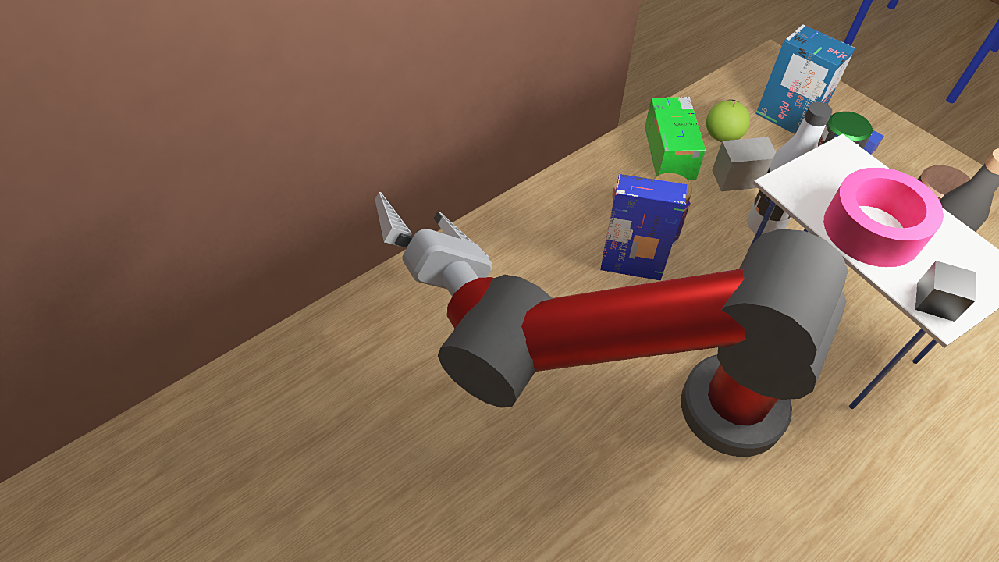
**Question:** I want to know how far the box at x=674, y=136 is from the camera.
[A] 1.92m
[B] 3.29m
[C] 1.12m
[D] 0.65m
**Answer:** C

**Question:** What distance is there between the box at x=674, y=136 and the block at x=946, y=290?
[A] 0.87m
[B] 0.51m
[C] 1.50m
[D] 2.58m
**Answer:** B

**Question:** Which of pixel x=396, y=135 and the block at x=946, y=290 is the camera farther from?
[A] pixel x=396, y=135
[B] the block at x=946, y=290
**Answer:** A

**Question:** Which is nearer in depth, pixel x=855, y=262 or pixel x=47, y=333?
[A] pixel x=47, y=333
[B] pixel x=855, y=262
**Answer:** B

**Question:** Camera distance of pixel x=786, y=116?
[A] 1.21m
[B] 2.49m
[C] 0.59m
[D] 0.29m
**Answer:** A

